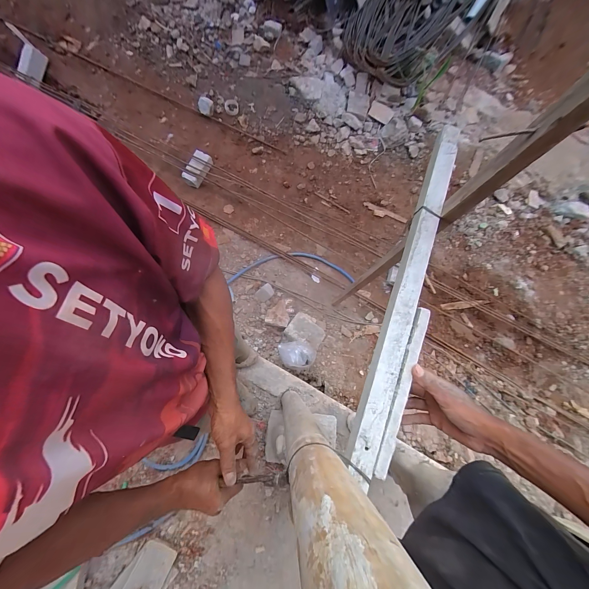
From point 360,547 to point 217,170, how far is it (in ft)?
5.789

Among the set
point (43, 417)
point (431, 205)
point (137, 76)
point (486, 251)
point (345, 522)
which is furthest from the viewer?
point (137, 76)

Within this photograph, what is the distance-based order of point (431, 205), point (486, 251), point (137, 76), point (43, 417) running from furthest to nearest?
point (137, 76) > point (486, 251) > point (431, 205) > point (43, 417)

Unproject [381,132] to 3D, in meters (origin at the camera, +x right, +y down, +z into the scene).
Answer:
(0.571, -1.063, 1.683)

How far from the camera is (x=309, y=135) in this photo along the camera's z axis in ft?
5.676

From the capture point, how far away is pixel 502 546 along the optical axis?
0.355m

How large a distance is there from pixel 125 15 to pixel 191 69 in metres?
0.609

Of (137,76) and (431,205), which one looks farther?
(137,76)

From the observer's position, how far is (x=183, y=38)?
1.788 meters

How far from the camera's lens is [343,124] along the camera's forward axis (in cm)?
169.5

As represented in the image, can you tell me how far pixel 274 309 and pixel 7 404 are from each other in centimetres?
126.9

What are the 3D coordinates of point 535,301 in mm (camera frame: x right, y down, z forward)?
(1407, 39, 1504)

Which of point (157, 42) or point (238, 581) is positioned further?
point (157, 42)

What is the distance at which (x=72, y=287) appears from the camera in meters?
0.168

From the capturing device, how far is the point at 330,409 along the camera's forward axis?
120.6 cm

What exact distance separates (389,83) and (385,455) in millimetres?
2147

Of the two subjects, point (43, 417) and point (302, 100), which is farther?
point (302, 100)

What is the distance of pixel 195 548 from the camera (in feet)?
3.438

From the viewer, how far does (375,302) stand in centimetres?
150.8

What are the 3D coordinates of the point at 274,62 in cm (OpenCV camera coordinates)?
(-13.8, -157.6, 174.6)

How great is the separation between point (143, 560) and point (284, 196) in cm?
182.3

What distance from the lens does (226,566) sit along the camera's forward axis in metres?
1.034

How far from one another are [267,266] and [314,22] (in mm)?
1706
